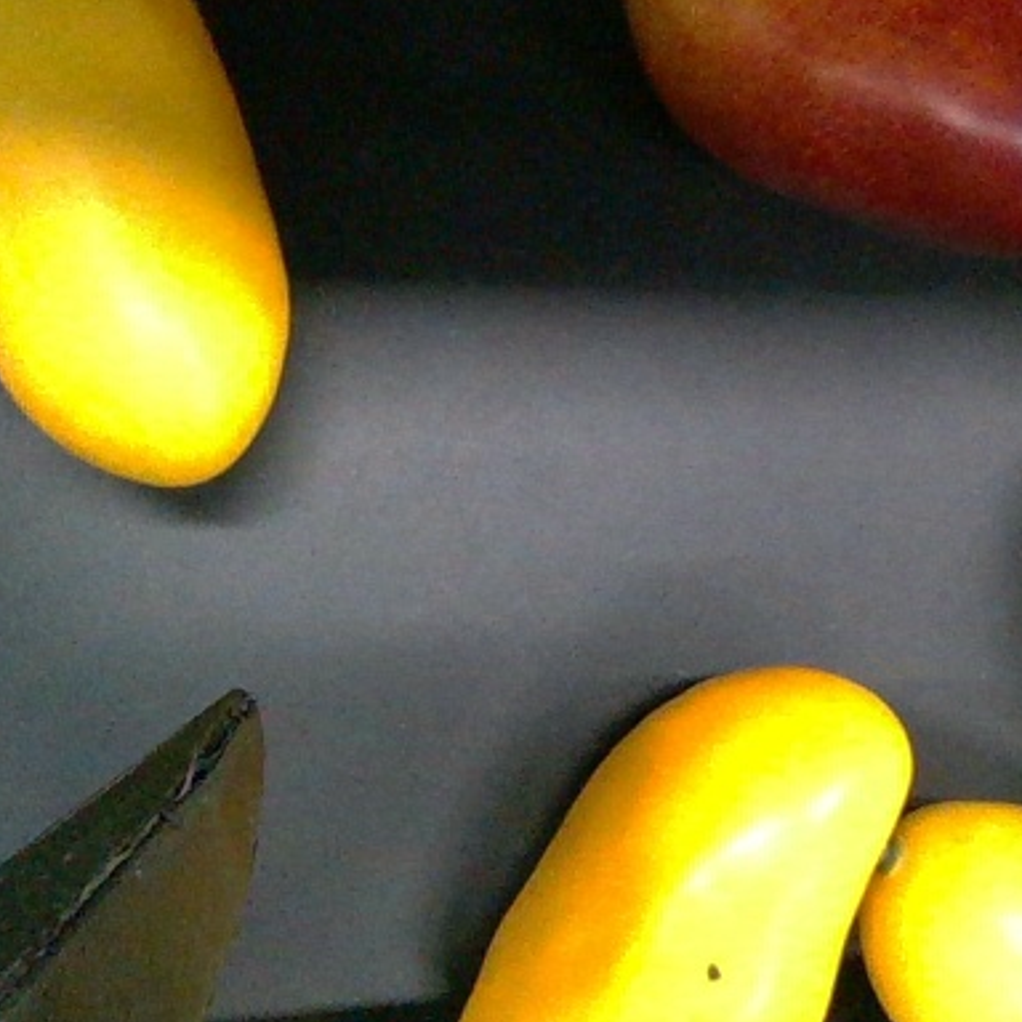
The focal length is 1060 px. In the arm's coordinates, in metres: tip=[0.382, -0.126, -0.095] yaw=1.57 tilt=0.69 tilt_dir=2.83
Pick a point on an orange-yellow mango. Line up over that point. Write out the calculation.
Orange-yellow mango: at (677, 940)
Where the gripper would land: (501, 677)
Offset right in the picture ≈ 0.025 m
Offset up in the picture ≈ -0.042 m
Picture right, in the arm's axes = (cos(yaw), sin(yaw)) = (cos(1.57), sin(1.57)) = (0.001, 1.000)
Picture up, in the arm's axes = (-sin(yaw), cos(yaw)) = (-1.000, 0.001)
Move = offset right * picture right + offset up * picture up = 0.025 * (0.001, 1.000) + (-0.042) * (-1.000, 0.001) = (0.042, 0.025) m
Target = tip + move = (0.382, -0.126) + (0.042, 0.025) = (0.424, -0.101) m
Distance to move = sqrt(0.042^2 + 0.025^2) = 0.049 m
Already lined up (within 0.02 m)? 0.049 >= 0.02, so no
